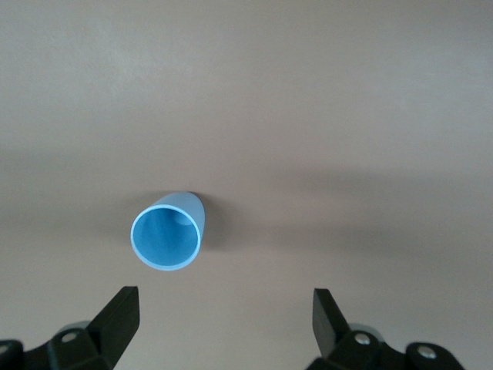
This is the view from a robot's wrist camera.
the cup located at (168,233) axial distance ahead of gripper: 24 cm
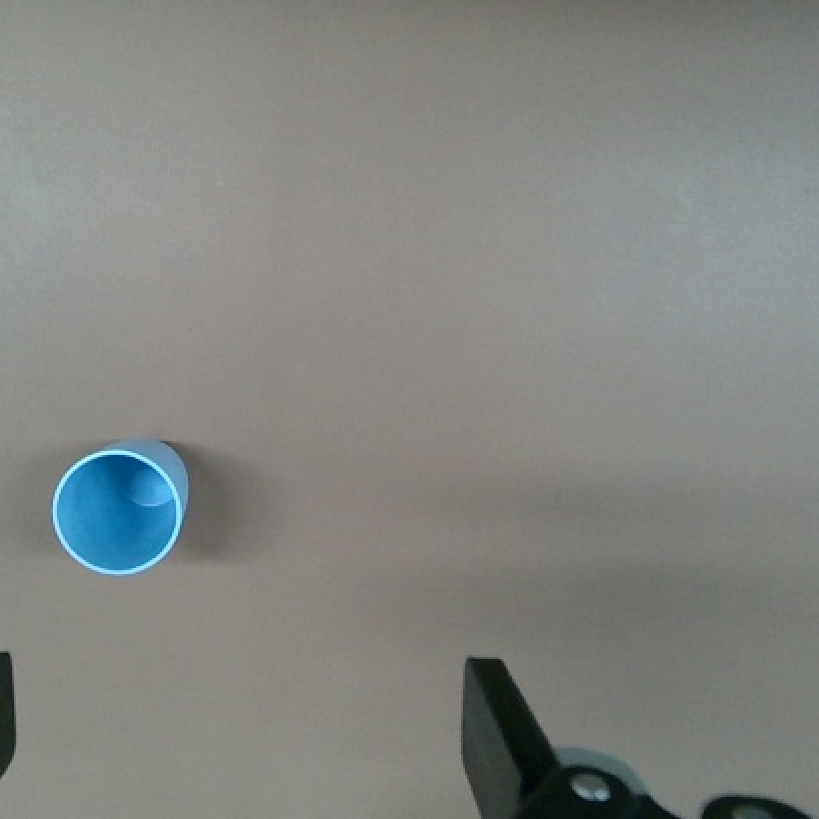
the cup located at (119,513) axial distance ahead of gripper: 37 cm
